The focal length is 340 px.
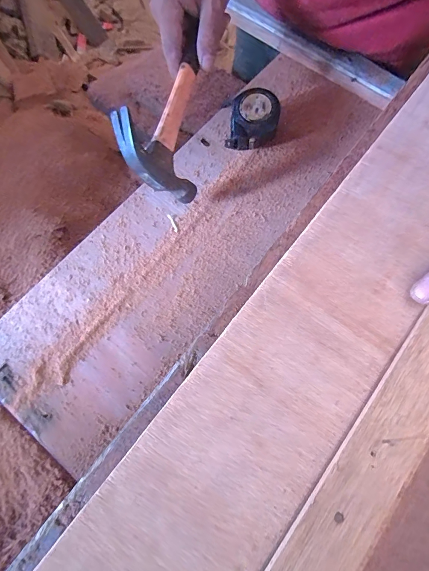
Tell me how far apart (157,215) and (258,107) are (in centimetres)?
17.3

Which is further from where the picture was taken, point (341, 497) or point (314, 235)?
point (314, 235)

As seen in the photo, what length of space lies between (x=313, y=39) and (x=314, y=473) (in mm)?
523

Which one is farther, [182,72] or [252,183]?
[252,183]

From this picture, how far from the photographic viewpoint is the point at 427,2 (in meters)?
0.317

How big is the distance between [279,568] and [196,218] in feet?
1.020

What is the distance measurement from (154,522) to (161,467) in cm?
2.8

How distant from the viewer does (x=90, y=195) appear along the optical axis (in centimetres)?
61.3

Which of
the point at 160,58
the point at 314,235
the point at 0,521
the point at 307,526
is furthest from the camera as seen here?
the point at 160,58

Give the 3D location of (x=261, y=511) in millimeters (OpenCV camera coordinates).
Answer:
(27, 128, 193)

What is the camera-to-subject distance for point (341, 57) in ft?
1.491

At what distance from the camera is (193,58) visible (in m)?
0.362

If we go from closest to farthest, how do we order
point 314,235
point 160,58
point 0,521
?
point 314,235
point 0,521
point 160,58

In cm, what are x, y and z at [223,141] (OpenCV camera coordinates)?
(1.1, -18.4, 43.3)

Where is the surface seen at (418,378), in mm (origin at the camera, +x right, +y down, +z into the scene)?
(124, 57, 207)

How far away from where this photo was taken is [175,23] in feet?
1.136

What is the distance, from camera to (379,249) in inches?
9.70

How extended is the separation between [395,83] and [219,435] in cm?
47.7

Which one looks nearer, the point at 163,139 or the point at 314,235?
the point at 314,235

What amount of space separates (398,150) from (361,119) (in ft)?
0.656

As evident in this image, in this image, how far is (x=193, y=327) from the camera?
1.118ft

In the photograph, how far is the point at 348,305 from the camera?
23.2 centimetres

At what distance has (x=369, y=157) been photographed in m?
0.277
